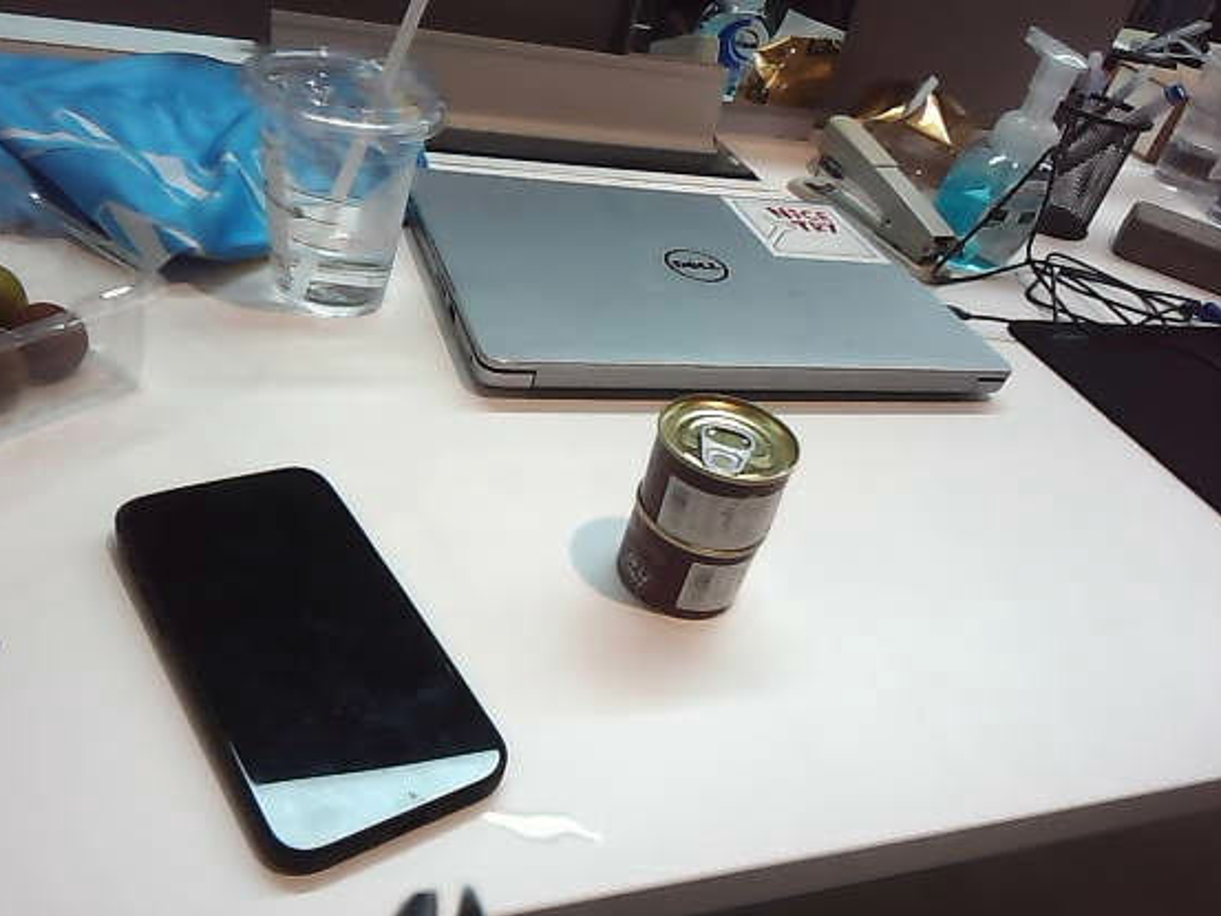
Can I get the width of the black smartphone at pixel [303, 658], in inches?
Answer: 3.3
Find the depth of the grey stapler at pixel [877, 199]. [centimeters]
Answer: 74.6
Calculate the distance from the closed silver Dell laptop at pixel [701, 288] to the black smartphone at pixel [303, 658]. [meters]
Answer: 0.358
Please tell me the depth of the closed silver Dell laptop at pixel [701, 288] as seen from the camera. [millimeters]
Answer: 588
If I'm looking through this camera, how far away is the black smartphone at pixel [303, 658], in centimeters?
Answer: 33.5
